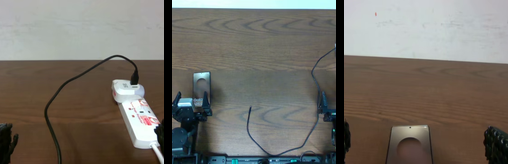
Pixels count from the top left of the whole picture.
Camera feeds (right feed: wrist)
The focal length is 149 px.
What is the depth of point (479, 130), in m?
0.309
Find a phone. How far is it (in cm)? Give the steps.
Position in the image: (409, 143)
Edges: (389, 144), (430, 144)
Span in the image = 430 − 389 = 41 px
True span ≈ 7.7 cm
Distance = focal length × true span / span in the image = 149 × 7.7 / 41 = 28.0 cm
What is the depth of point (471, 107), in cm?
37.0
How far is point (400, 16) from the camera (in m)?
0.534
